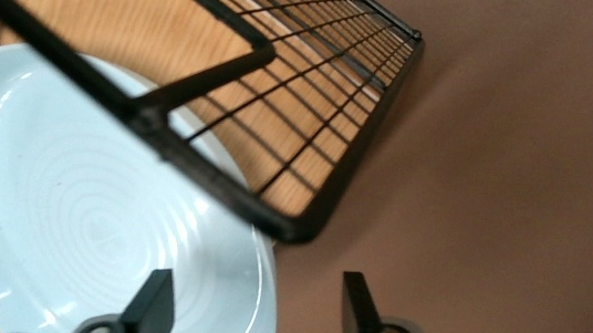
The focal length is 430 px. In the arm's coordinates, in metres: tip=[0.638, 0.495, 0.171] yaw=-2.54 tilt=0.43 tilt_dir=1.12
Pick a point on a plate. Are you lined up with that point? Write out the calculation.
Plate: pixel (77, 203)
Going straight down, the gripper lands at: (266, 284)
Gap right in the picture ≈ -0.097 m
Gap up in the picture ≈ 0.017 m
Picture right, in the arm's axes = (cos(yaw), sin(yaw)) = (cos(-2.54), sin(-2.54)) = (-0.824, -0.566)
Picture up, in the arm's axes = (-sin(yaw), cos(yaw)) = (0.566, -0.824)
Move = gap right × picture right + gap up × picture up = -0.097 × (-0.824, -0.566) + 0.017 × (0.566, -0.824) = (0.090, 0.041) m
Target = tip + move = (0.638, 0.495) + (0.090, 0.041) = (0.728, 0.536) m
Distance to move = √(0.090² + 0.041²) = 0.099 m
Lined up (within 0.02 m)? 0.099 ≥ 0.02, so no
